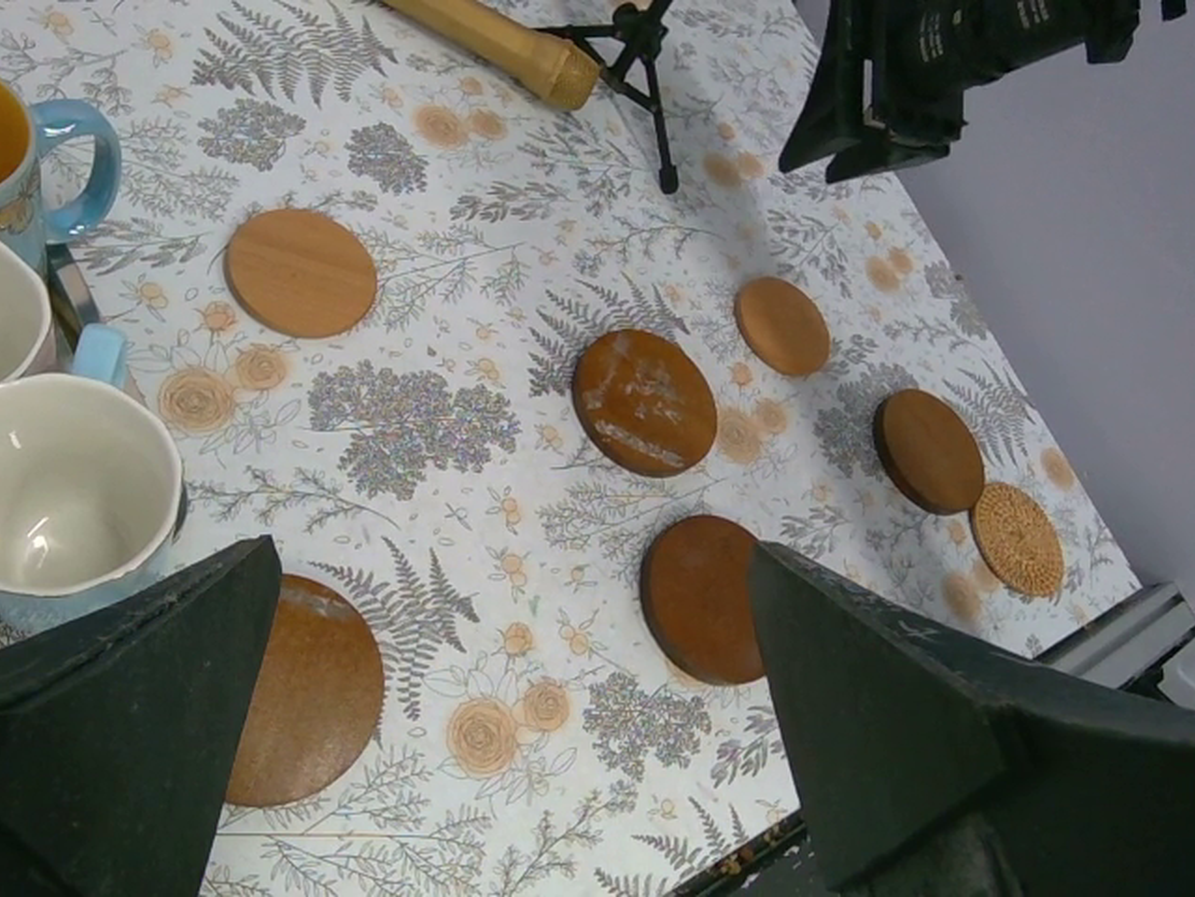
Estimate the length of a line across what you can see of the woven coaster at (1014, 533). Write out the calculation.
Real size ≈ 10.0 cm
Edge pixels: (986, 487), (1048, 595)
Size in the image = √((1048 − 986)² + (595 − 487)²) = 125 px
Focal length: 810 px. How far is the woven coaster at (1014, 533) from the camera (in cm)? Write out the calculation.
Distance = focal length × real size / size in the image = 810 × 10.0 / 125 = 64.8 cm
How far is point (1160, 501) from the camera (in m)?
0.726
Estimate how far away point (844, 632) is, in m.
0.105
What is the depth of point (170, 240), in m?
0.468
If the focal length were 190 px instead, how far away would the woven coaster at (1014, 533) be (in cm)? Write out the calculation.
Distance = focal length × real size / size in the image = 190 × 10.0 / 125 = 15.2 cm
